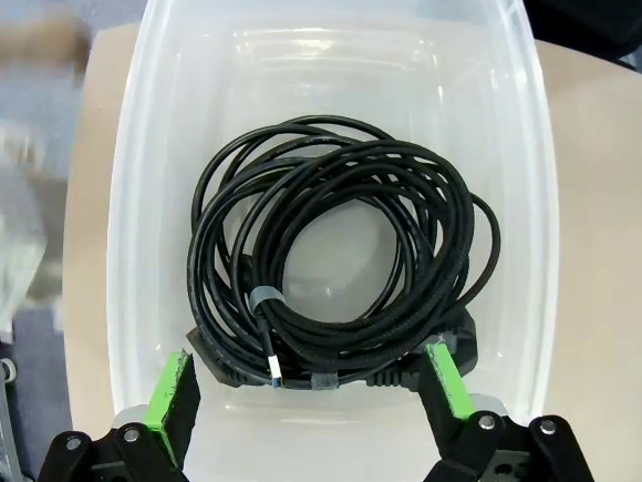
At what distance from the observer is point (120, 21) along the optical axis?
1.235 m

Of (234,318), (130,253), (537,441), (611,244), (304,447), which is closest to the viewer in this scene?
(537,441)

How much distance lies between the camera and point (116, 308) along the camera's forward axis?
16.1 cm

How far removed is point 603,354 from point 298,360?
11.41 inches

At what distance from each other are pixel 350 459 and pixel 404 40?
0.328m

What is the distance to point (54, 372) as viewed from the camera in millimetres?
1077

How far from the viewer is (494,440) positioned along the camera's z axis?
3.44 inches

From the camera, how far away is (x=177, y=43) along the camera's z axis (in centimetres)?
20.5

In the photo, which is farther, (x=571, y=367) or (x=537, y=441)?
(x=571, y=367)

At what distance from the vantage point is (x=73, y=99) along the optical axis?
1204 mm

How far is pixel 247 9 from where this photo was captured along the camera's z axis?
257 millimetres

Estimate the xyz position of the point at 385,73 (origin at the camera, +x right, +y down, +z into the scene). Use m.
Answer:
(0.050, -0.129, 0.289)

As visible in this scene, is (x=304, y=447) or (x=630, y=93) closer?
(x=304, y=447)

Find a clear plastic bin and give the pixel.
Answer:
(140, 207)

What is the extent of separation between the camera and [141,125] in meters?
0.174

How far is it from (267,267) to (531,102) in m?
0.175

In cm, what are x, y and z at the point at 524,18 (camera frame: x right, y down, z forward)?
(11.8, -13.0, 18.7)

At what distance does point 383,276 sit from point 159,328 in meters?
0.169
